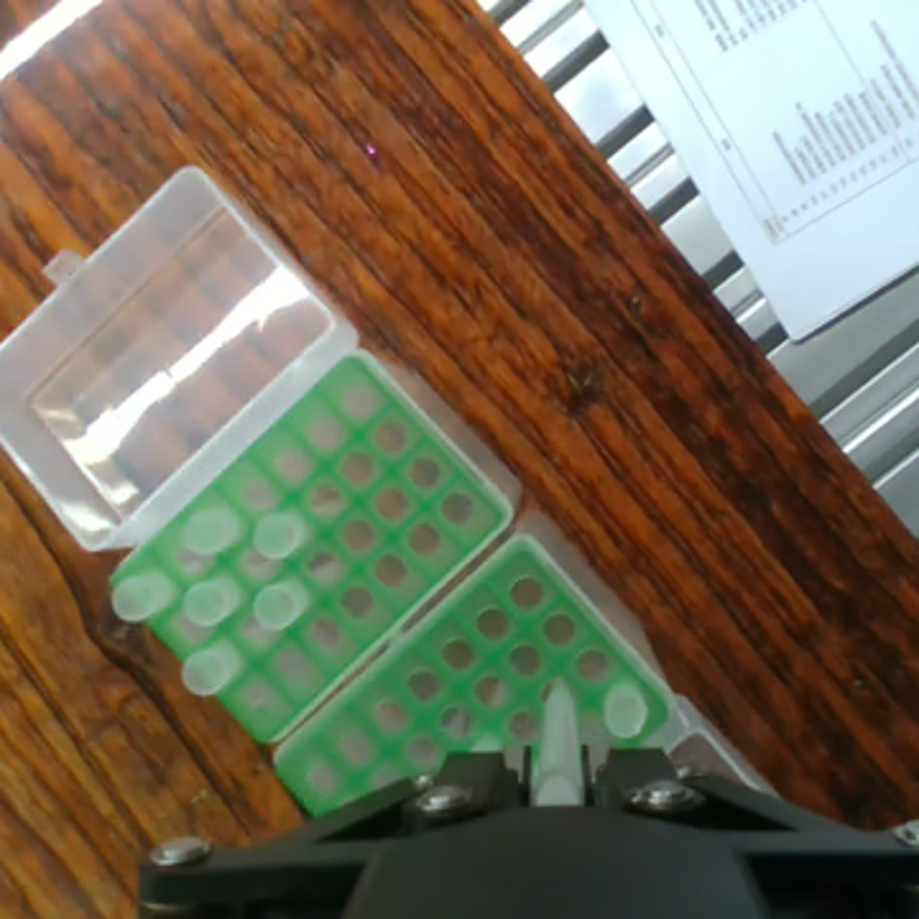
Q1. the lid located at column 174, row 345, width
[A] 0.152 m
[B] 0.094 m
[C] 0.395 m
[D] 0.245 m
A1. B

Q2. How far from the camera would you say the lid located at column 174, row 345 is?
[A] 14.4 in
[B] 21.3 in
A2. B

